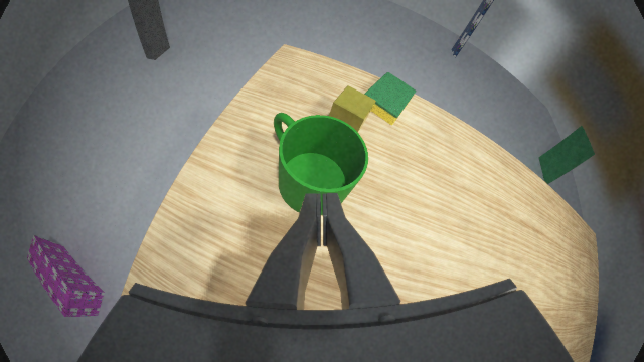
[request] How far into the scene is the cube at (352, 107), counting from the camera? Use centimeters. A rough figure will do.
[reply] about 28cm
[request] How far into the scene is the mug at (318, 158), counting from the camera? Use centimeters. A rough figure will do.
[reply] about 29cm
[request] How far into the scene is the spot at pixel (223, 199), counting from the camera? Use centimeters. A rough figure will do.
[reply] about 25cm
[request] How far into the scene is the sponge at (389, 97), counting from the camera? Use centimeters. A rough figure will do.
[reply] about 34cm
